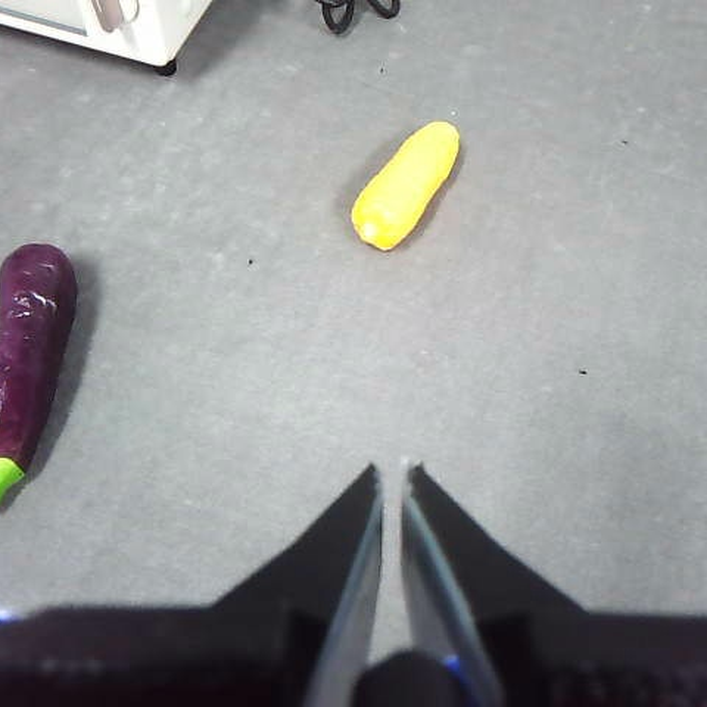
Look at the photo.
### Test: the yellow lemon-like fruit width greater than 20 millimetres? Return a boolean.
true

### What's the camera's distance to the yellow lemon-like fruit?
about 478 millimetres

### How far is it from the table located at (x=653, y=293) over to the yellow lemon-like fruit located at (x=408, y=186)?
about 204 millimetres

